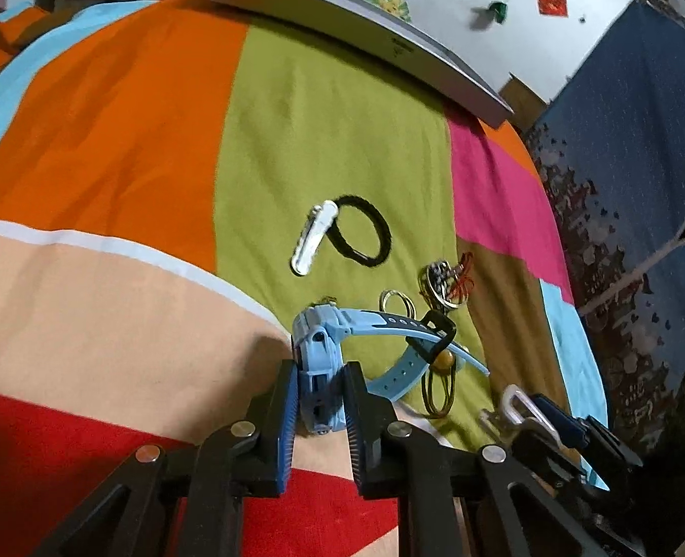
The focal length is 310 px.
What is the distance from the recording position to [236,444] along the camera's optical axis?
0.218ft

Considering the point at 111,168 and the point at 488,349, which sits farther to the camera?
the point at 488,349

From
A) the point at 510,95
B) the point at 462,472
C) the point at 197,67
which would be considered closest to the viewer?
the point at 462,472

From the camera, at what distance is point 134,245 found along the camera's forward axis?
0.389 feet

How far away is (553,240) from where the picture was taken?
375mm

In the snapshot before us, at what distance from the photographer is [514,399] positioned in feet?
0.498

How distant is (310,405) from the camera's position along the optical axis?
112 millimetres

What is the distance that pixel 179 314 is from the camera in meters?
0.121

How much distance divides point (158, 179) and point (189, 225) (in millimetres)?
33

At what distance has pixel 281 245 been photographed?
17.7cm

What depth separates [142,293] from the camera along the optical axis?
0.113 m

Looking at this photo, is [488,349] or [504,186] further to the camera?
[504,186]

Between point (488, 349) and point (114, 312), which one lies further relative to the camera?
point (488, 349)

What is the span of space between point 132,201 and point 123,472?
126 millimetres

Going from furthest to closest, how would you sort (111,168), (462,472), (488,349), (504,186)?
(504,186) → (488,349) → (111,168) → (462,472)

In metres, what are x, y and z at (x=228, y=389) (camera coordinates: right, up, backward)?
(-0.048, -0.047, -0.121)

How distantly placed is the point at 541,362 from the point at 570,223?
0.877 m

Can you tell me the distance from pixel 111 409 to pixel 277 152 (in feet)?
0.572

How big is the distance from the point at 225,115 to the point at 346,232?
11.4 cm

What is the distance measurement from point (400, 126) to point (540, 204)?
0.261 m

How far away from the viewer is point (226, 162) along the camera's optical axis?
169 millimetres

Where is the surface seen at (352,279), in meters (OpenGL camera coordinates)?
(0.006, -0.001, -0.200)

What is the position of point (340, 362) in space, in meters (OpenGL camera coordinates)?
(-0.001, -0.032, -0.114)
